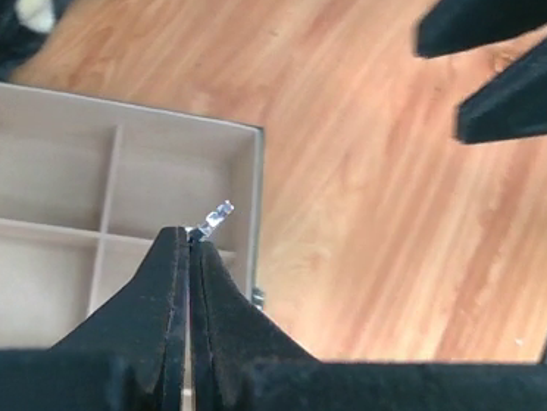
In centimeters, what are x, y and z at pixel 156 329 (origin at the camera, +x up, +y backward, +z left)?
(-1.7, -8.8, 1.6)

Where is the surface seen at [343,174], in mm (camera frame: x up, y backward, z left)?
(22, -460, -48)

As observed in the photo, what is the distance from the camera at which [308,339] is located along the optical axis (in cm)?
42.0

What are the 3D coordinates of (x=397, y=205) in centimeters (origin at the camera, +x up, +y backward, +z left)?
(0.1, -46.8, -8.6)

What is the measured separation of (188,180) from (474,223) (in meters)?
0.214

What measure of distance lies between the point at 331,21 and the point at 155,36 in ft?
0.460

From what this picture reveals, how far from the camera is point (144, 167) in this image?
16.02 inches

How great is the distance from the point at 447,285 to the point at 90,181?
0.838 feet

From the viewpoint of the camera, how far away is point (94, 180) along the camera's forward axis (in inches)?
15.44

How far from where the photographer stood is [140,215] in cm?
39.8

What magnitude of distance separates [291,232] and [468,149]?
0.527ft

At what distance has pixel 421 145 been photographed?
0.488m

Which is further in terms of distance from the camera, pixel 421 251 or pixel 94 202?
pixel 421 251

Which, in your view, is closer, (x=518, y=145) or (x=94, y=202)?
(x=94, y=202)

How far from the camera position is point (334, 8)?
0.498 m

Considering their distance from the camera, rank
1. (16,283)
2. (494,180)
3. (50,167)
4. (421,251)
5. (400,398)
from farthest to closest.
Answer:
1. (494,180)
2. (421,251)
3. (50,167)
4. (16,283)
5. (400,398)

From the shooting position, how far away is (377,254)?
1.483 ft

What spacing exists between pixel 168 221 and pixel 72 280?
70 mm

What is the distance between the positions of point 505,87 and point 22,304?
11.70 inches

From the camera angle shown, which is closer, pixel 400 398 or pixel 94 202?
pixel 400 398

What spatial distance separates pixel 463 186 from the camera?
0.490 m

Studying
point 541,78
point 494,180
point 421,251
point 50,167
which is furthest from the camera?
point 494,180

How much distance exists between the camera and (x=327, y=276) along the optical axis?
43.5 centimetres
